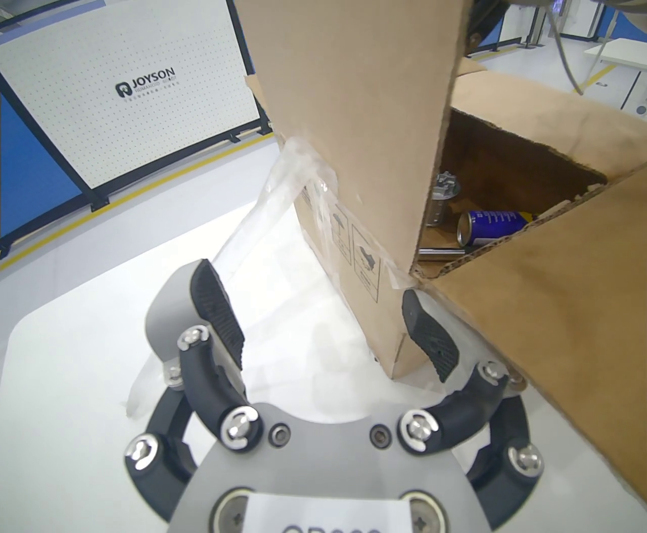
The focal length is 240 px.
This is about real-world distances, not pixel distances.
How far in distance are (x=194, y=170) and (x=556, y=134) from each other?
88.84 inches

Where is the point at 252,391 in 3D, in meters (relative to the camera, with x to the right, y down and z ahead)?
(-0.075, 0.124, 0.235)

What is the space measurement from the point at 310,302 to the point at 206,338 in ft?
0.72

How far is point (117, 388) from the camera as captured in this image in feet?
0.83

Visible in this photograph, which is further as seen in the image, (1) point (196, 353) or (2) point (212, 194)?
(2) point (212, 194)

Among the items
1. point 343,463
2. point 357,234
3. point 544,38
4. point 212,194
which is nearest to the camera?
point 343,463

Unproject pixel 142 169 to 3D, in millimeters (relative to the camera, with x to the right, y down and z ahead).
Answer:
(-1472, -767, 1832)

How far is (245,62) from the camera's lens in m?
1.85

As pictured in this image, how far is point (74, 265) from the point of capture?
135.5 centimetres

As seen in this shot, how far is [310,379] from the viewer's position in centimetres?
23.6

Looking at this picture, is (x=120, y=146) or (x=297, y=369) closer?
(x=297, y=369)

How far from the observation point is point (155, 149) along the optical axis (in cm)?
181.0

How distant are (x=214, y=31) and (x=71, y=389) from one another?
2345 mm

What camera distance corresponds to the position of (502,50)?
3382mm

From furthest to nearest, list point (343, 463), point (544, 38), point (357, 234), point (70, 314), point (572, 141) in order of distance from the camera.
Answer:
1. point (544, 38)
2. point (70, 314)
3. point (572, 141)
4. point (357, 234)
5. point (343, 463)

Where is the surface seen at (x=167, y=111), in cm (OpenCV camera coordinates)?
(-121.2, -116.0, 172.1)

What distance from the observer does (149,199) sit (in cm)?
171.8

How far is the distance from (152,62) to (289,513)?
2370mm

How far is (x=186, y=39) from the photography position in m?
1.55

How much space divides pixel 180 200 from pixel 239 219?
1581 mm

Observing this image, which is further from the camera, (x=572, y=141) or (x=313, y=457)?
(x=572, y=141)

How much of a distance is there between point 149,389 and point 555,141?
1.491 ft

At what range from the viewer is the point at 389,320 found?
162 mm
